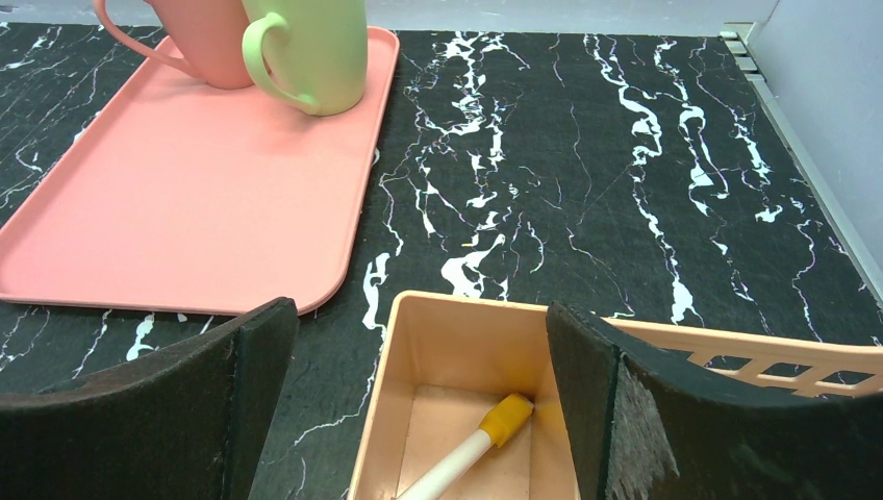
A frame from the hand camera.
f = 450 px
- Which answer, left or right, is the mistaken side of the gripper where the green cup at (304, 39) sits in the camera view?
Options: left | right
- right
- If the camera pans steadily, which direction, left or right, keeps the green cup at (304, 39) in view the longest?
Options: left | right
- left
